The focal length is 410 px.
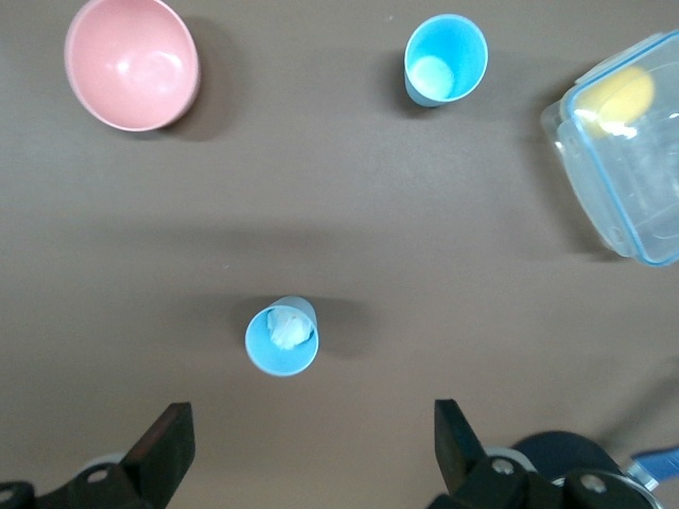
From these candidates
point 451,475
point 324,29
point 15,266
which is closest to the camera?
point 451,475

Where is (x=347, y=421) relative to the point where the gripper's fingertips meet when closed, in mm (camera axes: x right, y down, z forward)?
(18, 153, 363)

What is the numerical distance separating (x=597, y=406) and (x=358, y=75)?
1.631ft

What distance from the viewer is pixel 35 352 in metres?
0.523

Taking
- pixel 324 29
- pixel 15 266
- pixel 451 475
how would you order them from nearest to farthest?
pixel 451 475, pixel 324 29, pixel 15 266

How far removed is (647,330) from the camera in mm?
491

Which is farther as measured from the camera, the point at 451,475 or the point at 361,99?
the point at 361,99

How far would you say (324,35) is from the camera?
44.6 centimetres

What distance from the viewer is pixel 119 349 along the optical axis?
519 mm

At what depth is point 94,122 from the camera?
0.470 m

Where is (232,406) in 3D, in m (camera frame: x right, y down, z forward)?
(-0.141, 0.195, 0.528)

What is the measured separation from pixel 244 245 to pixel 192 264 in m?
0.069

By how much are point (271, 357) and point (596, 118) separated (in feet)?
1.349

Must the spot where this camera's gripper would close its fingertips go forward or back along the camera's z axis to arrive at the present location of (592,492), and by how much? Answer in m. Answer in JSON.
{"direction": "back", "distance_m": 0.072}

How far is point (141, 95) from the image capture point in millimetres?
449

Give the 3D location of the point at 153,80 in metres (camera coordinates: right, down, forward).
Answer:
(-0.208, -0.194, 0.448)

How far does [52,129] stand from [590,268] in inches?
25.61

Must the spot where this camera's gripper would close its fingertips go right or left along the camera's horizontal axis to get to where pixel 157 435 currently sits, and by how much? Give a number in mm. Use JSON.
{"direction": "left", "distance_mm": 45}

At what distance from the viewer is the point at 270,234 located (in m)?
0.487

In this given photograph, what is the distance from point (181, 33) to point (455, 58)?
0.283 m

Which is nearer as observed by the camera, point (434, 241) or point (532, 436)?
point (434, 241)

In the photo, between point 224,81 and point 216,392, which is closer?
point 224,81

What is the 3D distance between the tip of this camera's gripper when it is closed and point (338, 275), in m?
0.332

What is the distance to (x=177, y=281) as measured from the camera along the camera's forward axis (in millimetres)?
500

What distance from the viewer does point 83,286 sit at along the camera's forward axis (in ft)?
1.657

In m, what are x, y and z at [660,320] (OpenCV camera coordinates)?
(0.383, 0.078, 0.489)

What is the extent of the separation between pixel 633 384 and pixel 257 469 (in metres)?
0.493
